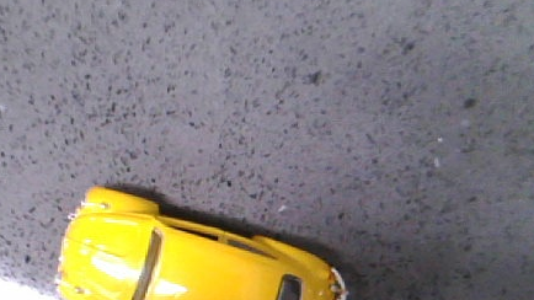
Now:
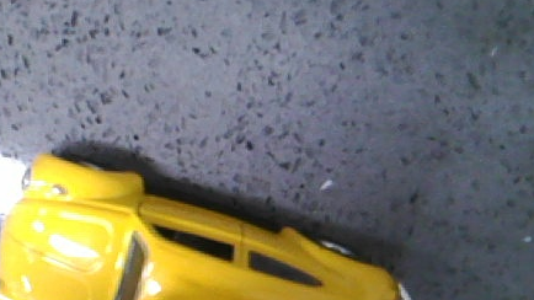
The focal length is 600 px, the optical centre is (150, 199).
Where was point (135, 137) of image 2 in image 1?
[153, 180]
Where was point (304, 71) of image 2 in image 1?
[262, 135]
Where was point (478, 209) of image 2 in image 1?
[384, 222]
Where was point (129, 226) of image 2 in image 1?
[151, 225]
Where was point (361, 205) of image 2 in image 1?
[306, 222]
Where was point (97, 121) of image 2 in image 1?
[128, 170]
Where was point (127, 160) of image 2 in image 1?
[148, 195]
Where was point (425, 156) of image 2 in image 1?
[345, 187]
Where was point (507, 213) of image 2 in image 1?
[404, 224]
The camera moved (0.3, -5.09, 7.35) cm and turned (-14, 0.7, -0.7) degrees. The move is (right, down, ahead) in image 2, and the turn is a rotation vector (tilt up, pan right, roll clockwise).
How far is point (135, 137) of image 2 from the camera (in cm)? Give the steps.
Match in image 1: (153, 180)
Lens distortion: small
With the camera's turn undone = (153, 180) rotated by (14, -0.7, 0.7) degrees = (147, 29)
Parallax in y = 29 - 137 = -108 px
Pixels from centre = 29 - 199 = -170 px
Depth = (focal length * move down - pixels from centre * move ahead) / parallax = (600 * (-5.09) - (-170) * 7.35) / (-108) = (-3054 - (-1249.5)) / (-108) = -1804.5 / (-108) = 16.7 cm
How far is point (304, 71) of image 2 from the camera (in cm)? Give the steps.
Match in image 1: (262, 135)
Lens distortion: small
With the camera's turn undone = (262, 135) rotated by (14, -0.7, 0.7) degrees = (262, -19)
Parallax in y = -19 - 71 = -90 px
Pixels from centre = -19 - 199 = -218 px
Depth = (focal length * move down - pixels from centre * move ahead) / parallax = (600 * (-5.09) - (-218) * 7.35) / (-90) = (-3054 - (-1602.3)) / (-90) = -1451.7 / (-90) = 16.1 cm
